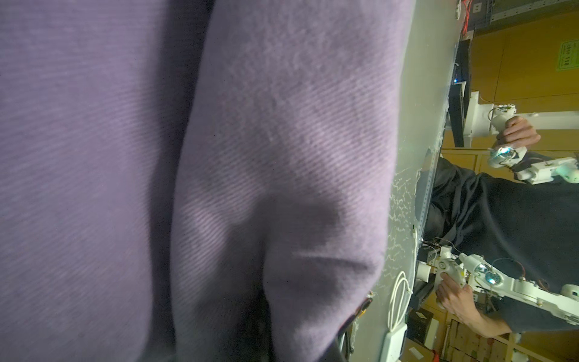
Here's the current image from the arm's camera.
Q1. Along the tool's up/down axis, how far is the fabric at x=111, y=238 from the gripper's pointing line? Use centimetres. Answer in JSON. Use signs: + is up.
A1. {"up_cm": 4.9}

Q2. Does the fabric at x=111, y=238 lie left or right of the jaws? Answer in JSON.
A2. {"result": "left"}

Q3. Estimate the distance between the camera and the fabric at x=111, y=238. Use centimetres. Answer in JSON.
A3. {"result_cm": 5.7}

